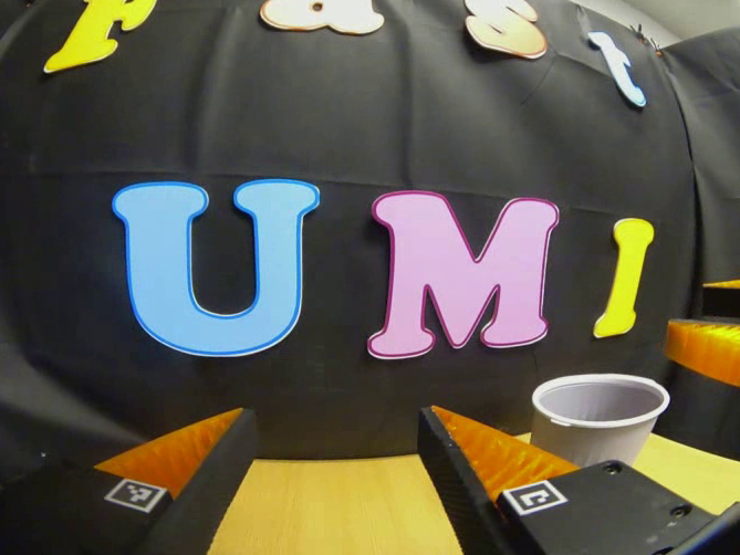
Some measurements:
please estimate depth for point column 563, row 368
61.9 centimeters.
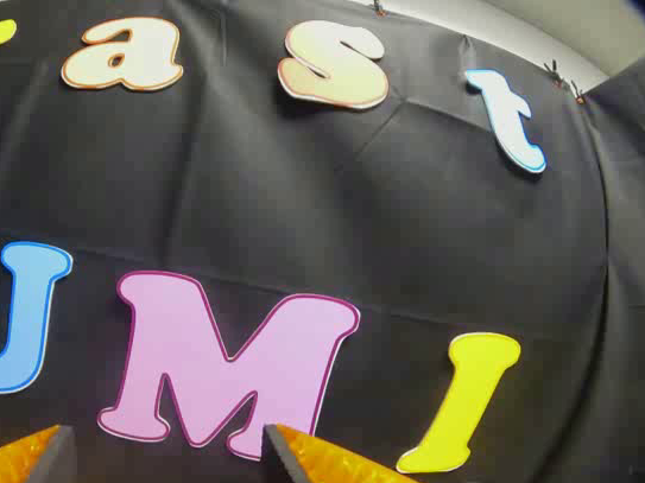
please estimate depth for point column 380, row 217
59.2 centimeters.
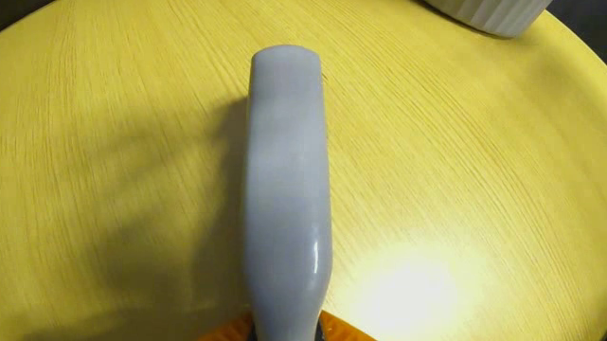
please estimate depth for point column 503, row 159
18.7 centimeters.
